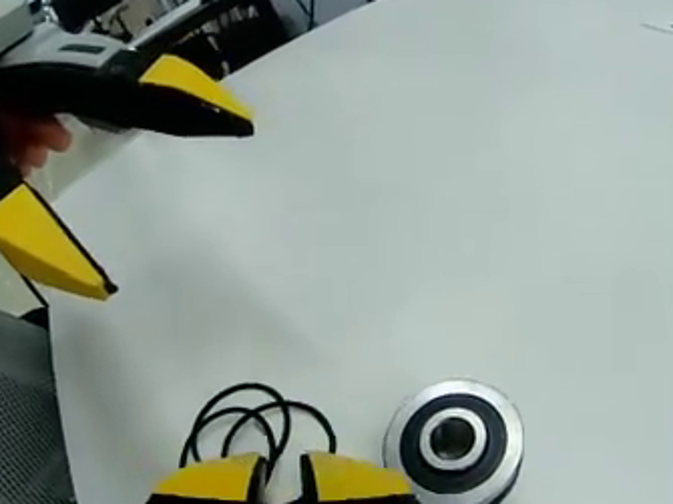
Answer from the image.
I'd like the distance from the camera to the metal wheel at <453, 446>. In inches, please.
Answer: 4.3
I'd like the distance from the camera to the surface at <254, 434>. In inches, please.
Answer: 5.9
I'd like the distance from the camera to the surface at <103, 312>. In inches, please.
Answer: 9.5
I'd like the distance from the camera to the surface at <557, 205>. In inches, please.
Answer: 7.3
